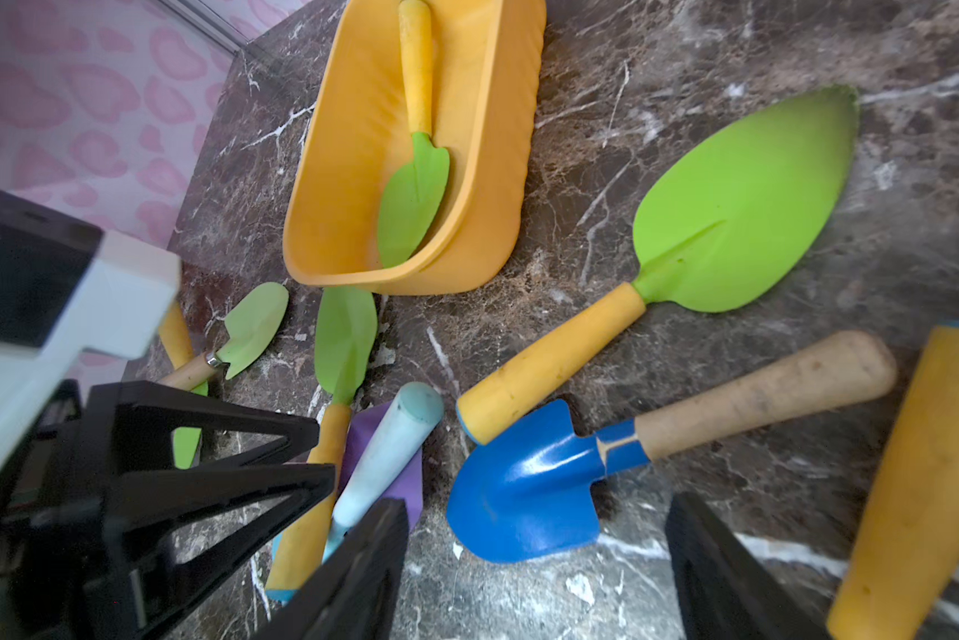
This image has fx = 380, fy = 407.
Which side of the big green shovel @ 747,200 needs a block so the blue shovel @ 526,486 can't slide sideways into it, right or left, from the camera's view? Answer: Left.
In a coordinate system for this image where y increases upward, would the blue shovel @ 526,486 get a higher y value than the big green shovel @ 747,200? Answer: No.
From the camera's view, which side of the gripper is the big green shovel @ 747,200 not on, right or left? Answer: Left.
